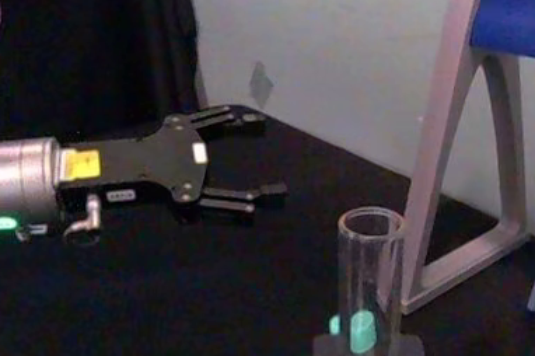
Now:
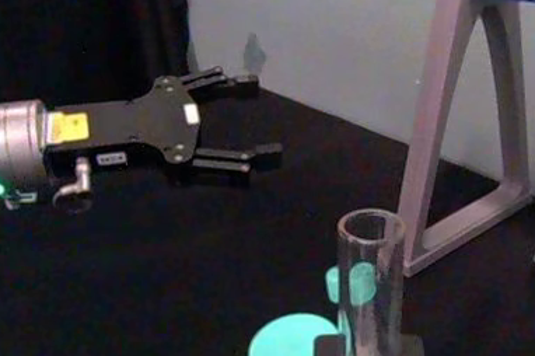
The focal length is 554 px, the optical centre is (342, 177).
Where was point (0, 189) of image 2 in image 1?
[13, 223]
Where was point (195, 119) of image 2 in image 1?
[203, 159]
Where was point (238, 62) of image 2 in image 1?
[245, 89]
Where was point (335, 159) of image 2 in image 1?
[337, 191]
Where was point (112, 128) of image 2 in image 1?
[123, 165]
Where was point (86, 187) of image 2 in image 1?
[96, 224]
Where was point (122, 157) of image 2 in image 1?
[131, 194]
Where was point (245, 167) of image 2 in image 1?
[250, 207]
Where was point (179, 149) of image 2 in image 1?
[187, 188]
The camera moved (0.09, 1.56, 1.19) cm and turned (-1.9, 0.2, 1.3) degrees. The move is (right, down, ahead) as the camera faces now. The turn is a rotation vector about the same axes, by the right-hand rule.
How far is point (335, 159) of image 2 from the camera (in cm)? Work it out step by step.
Same point in image 1: (337, 191)
Lens distortion: small
With the camera's turn undone = (337, 191) rotated by (1.9, -0.2, -1.3) degrees = (335, 173)
Shift in y = 173 - 159 = 14 px
Pixels from centre = 173 - 177 = -4 px
Depth = (focal length * move down - pixels from centre * move ahead) / shift = (554 * 1.56 - (-4) * 1.19) / 14 = (864.24 - (-4.76)) / 14 = 869 / 14 = 62.1 cm
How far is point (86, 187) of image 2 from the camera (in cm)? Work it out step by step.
Same point in image 1: (96, 224)
Lens distortion: small
With the camera's turn undone = (96, 224) rotated by (1.9, -0.2, -1.3) degrees = (95, 211)
Shift in y = 211 - 187 = 24 px
Pixels from centre = 211 - 177 = 34 px
Depth = (focal length * move down - pixels from centre * move ahead) / shift = (554 * 1.56 - 34 * 1.19) / 24 = (864.24 - 40.46) / 24 = 823.78 / 24 = 34.3 cm
